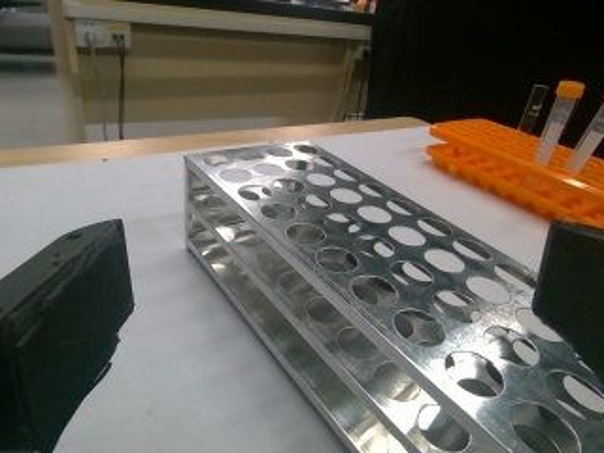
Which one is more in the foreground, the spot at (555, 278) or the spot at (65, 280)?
the spot at (65, 280)
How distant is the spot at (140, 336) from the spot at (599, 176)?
approx. 46.0 cm
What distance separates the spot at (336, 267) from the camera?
approx. 17.7 cm
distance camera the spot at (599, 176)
approx. 43.0 cm
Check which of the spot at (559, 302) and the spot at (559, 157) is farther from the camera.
the spot at (559, 157)
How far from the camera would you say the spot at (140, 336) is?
approx. 22.2 cm
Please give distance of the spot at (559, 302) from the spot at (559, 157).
approx. 45.4 cm
